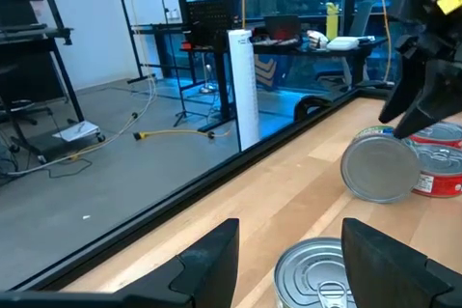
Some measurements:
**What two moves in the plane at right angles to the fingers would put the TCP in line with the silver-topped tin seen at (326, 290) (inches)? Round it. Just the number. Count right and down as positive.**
[1, 4]

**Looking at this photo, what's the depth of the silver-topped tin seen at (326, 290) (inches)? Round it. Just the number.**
9

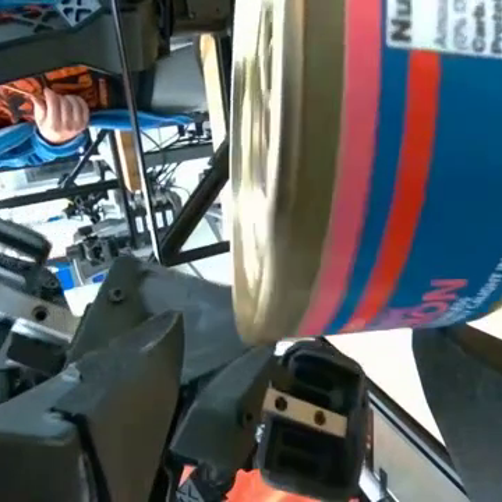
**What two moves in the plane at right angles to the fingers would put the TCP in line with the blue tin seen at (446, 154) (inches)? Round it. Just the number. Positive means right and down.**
[1, -2]

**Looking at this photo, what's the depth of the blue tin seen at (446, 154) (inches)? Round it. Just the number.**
3

